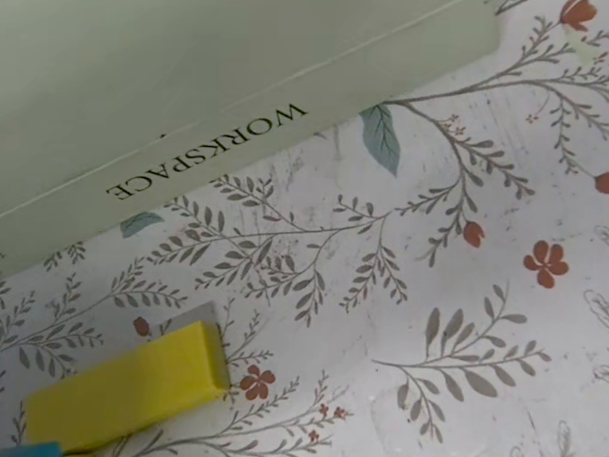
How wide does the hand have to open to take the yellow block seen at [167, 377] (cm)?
about 3.1 cm
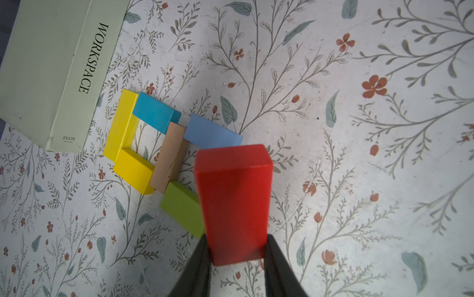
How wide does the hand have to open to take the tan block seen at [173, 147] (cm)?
about 2.7 cm
